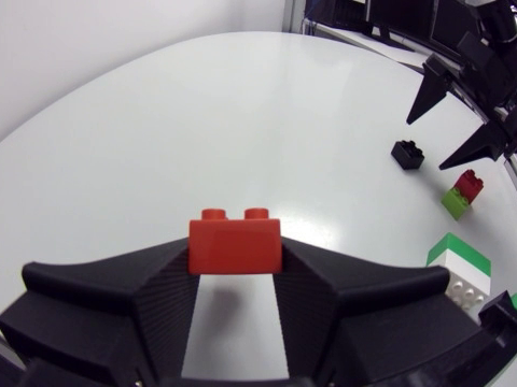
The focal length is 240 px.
- what length is the red duplo brick seen at (x=235, y=243)
- About 3.4 cm.
- From this photo, how wide is the red duplo brick seen at (x=235, y=243)?
- About 2.0 cm.
- Find the depth of the red duplo brick seen at (x=235, y=243).
- About 8.6 cm.
